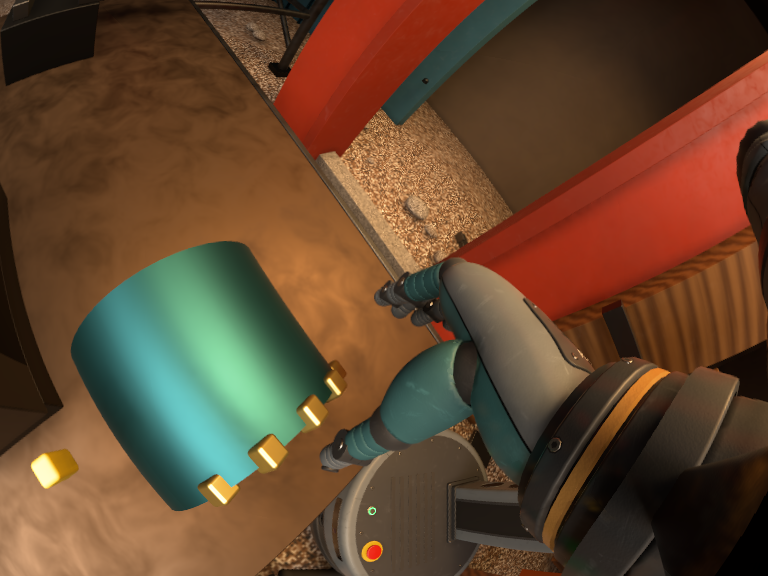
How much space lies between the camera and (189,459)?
0.087 metres

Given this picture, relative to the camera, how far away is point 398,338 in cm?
41.8

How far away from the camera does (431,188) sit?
4.844 feet

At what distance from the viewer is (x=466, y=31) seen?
107.2cm

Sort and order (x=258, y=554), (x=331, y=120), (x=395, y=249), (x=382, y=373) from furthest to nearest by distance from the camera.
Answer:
1. (x=395, y=249)
2. (x=331, y=120)
3. (x=382, y=373)
4. (x=258, y=554)

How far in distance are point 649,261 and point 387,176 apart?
107.0 centimetres

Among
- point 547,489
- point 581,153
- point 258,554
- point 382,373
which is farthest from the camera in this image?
point 581,153

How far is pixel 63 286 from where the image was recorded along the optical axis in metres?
0.183

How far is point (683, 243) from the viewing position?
44.7 cm

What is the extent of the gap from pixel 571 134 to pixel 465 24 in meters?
1.004

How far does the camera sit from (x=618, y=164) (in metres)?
0.458

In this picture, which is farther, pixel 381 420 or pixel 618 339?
pixel 618 339

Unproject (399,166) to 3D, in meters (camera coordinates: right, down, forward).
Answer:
(0.074, -0.582, 1.385)

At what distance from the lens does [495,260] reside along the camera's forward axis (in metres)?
0.778

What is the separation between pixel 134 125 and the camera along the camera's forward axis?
279 millimetres

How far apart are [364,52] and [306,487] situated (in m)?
0.932

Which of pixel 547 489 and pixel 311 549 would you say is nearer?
pixel 547 489

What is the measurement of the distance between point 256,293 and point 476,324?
97 millimetres

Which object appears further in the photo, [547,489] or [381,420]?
[381,420]

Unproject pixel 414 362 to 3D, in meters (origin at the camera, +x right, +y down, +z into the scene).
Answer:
(0.011, 0.026, 0.106)

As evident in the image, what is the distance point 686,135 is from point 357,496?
3.122ft

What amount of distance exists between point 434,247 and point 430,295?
3.782 feet

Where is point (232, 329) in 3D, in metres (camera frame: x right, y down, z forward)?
(-0.061, 0.017, 0.112)
